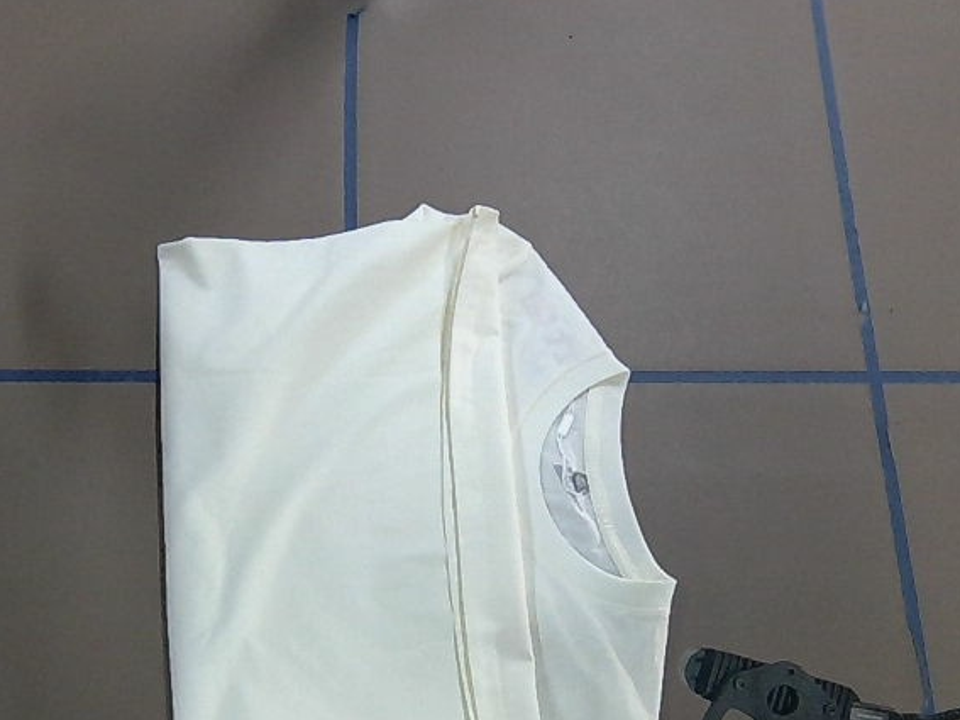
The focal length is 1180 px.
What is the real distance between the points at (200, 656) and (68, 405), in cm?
23.0
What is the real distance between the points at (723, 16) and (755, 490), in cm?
44.4
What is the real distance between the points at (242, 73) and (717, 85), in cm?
40.0
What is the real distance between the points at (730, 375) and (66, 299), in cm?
51.6
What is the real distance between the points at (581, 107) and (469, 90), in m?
0.094
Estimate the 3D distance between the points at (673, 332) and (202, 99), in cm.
43.3
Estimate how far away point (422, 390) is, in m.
0.891
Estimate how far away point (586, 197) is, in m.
0.961
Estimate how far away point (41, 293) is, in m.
0.926
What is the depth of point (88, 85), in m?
0.989
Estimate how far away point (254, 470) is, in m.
0.859
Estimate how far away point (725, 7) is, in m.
1.028
